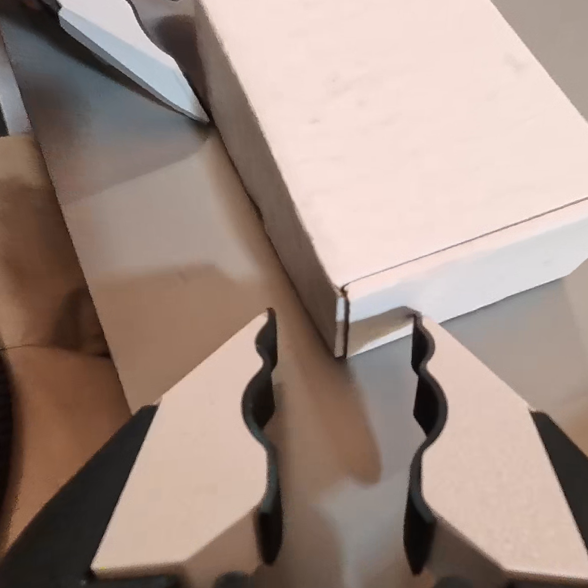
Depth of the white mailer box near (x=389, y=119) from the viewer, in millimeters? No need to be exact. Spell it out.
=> One hundred fifty-two millimetres.
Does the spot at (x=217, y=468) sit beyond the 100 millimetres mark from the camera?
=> No.
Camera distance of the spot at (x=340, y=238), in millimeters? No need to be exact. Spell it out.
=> One hundred thirty-two millimetres.
